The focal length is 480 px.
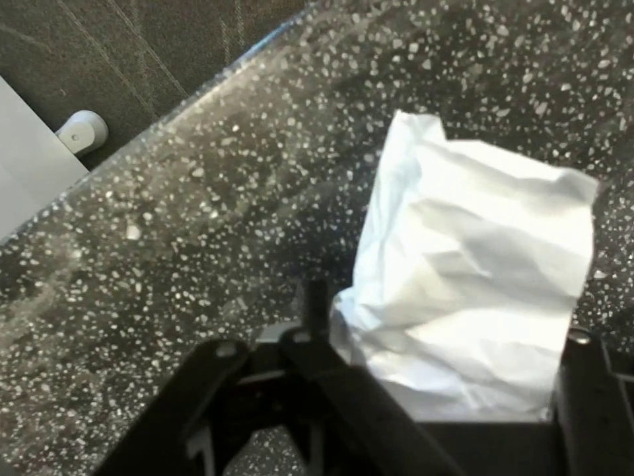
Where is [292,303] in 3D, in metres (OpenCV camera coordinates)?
(-0.009, 0.025, 0.186)

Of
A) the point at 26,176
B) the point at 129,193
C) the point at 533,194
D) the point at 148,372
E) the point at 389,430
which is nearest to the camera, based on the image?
the point at 389,430

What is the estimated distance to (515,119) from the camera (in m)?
0.157

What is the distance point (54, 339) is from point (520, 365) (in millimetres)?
170

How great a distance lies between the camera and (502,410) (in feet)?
0.408

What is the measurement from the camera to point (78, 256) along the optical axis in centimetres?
17.6

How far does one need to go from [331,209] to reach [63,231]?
9.5 centimetres

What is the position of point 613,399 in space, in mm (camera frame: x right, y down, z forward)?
(57, 31, 93)

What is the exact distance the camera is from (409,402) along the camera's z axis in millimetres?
129

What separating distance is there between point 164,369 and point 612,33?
19.8 cm

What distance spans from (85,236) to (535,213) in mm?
146

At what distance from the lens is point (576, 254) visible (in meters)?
0.115

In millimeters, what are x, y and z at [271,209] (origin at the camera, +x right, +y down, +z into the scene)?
(-16, -10, 170)

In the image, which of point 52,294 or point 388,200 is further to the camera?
point 52,294

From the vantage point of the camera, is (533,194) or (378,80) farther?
(378,80)

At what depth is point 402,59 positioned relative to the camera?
0.149 metres

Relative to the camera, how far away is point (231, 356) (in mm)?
113

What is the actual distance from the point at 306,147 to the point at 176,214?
5.1 cm

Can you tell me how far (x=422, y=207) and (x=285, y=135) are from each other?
0.194 feet

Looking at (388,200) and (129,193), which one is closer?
(388,200)

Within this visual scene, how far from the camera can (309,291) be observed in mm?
152

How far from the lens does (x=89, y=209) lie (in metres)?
0.168

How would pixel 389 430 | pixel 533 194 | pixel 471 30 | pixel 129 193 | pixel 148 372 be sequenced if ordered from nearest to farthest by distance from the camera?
pixel 389 430 → pixel 533 194 → pixel 471 30 → pixel 129 193 → pixel 148 372
